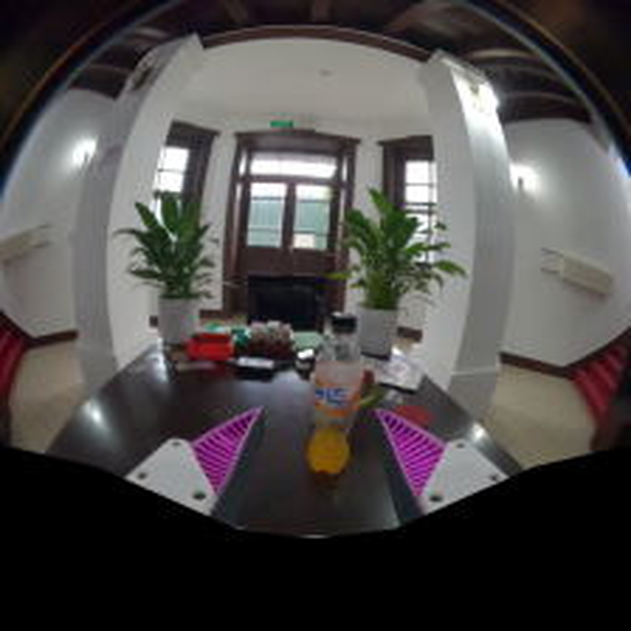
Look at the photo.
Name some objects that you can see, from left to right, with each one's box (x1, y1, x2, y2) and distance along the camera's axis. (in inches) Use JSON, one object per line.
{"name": "green potted plant", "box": [113, 192, 214, 344], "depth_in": 27.4}
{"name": "red plastic box", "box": [186, 332, 237, 361], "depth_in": 26.4}
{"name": "small black box", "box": [234, 358, 276, 377], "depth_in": 25.2}
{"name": "black television", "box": [248, 273, 327, 332], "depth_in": 49.5}
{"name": "white cup", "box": [251, 321, 268, 341], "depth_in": 30.9}
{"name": "white cup", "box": [268, 321, 282, 344], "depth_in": 30.7}
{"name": "plastic soda bottle", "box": [313, 313, 363, 437], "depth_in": 11.2}
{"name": "green potted plant", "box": [330, 189, 465, 355], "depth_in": 32.6}
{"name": "red round coaster", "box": [392, 403, 431, 428], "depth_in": 19.1}

